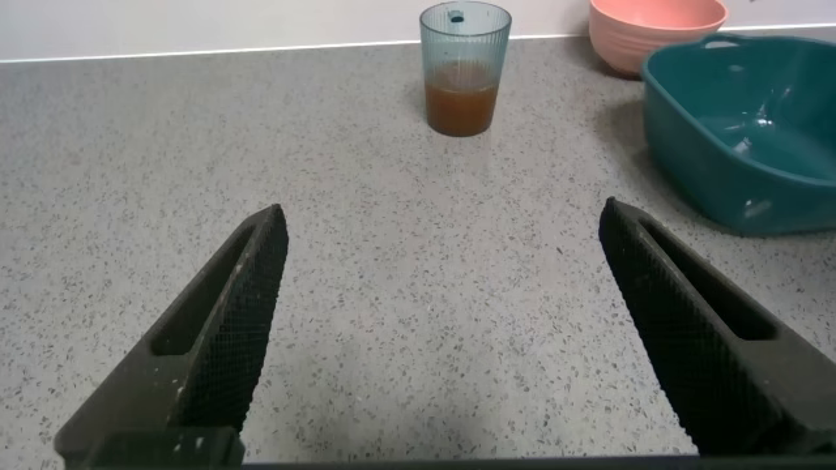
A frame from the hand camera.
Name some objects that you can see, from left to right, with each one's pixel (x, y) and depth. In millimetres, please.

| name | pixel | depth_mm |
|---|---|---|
| clear ribbed cup | [464, 43] | 362 |
| teal plastic basin | [745, 128] | 419 |

